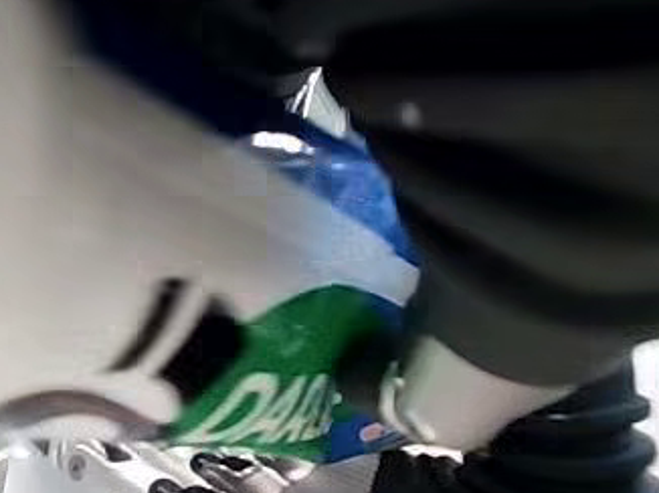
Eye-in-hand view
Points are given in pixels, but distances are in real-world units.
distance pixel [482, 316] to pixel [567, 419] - 0.065 m.
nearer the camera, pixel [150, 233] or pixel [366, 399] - Pixel [150, 233].
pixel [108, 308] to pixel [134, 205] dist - 0.013 m.
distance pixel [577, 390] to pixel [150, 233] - 0.100 m.
